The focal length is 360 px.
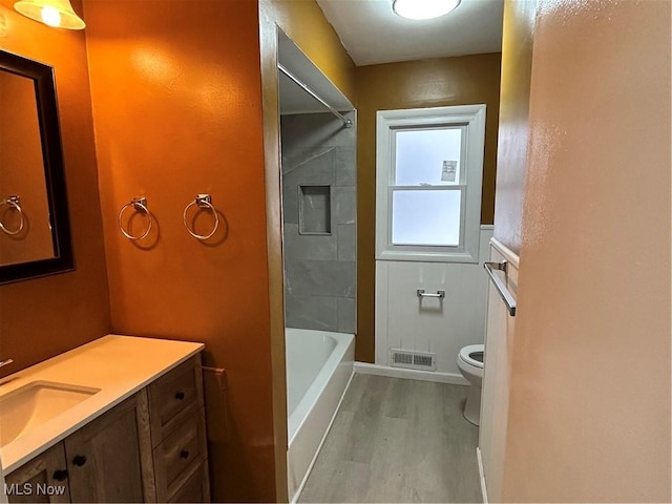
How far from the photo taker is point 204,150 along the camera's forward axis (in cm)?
144

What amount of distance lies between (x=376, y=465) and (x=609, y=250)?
1964mm

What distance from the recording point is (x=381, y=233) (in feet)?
9.50

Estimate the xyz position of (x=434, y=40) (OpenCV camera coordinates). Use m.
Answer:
(0.64, -1.38, 2.35)

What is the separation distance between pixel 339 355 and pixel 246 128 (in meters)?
1.86

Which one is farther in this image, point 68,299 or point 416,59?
point 416,59

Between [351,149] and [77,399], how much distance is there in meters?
2.28

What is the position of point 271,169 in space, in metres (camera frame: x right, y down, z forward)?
(-0.26, -0.33, 1.44)

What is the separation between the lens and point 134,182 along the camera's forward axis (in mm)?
1551

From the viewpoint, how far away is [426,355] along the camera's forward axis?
2934mm

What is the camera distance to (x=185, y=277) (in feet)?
5.11

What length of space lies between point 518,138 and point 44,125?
1.70 metres

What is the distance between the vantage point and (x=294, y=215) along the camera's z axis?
3.02 metres

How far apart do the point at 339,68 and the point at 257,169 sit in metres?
1.34

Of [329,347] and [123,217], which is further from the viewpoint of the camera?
[329,347]

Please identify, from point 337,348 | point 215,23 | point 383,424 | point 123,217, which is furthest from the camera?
point 337,348

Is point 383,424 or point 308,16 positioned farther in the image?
point 383,424

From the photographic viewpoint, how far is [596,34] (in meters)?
0.52

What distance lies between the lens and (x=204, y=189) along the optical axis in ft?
4.81

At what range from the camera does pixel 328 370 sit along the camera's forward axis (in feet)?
8.14

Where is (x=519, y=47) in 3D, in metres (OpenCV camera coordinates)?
(0.65, -0.72, 1.27)

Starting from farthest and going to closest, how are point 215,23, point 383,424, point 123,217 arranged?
point 383,424, point 123,217, point 215,23

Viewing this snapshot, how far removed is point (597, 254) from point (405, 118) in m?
2.44
